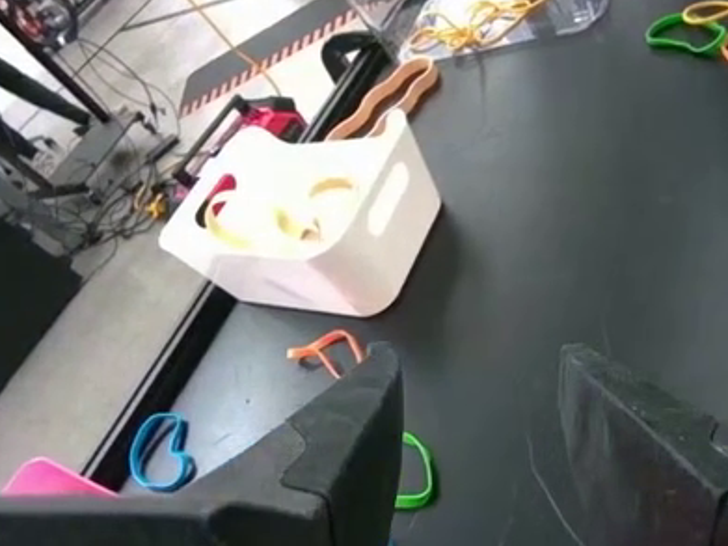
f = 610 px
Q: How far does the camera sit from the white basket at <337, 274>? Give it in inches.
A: roughly 15.5 inches
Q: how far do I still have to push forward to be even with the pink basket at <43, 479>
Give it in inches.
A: roughly 8.6 inches
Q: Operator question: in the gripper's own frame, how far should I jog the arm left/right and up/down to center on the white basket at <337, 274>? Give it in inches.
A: left 2.7 inches; down 3.4 inches
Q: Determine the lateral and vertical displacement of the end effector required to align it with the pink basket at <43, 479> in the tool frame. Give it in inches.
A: left 10.3 inches; down 8.2 inches
